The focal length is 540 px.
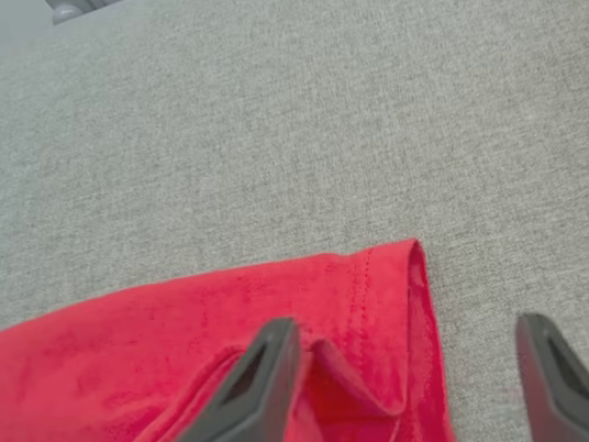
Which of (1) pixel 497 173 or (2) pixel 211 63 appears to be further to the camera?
(2) pixel 211 63

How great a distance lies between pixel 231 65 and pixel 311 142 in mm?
73

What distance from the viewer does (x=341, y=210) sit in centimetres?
19.6

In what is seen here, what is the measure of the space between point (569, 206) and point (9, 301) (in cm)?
21.0

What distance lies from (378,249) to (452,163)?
5.0cm

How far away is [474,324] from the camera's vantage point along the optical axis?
155 millimetres

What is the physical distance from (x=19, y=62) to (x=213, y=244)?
8.79 inches

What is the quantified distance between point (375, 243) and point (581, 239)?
6.6cm

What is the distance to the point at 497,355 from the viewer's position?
0.484ft

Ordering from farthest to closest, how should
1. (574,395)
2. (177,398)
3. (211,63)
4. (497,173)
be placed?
(211,63), (497,173), (177,398), (574,395)

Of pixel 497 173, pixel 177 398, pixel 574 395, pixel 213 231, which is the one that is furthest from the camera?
pixel 213 231

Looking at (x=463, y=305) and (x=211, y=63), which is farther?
(x=211, y=63)

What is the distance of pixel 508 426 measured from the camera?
0.136 meters

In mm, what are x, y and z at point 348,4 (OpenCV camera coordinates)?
(26, -101, 268)

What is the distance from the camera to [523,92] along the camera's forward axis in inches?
7.79

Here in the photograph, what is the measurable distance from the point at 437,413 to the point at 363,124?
0.119m

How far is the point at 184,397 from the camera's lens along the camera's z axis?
0.156 metres

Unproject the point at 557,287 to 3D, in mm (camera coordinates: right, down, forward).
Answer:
(78, 19, 152)

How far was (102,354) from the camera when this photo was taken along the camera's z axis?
178mm

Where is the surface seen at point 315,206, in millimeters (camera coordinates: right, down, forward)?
(8, -5, 201)

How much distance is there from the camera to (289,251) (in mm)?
194

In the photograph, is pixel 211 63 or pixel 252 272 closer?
pixel 252 272

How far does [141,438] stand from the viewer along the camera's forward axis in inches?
6.20
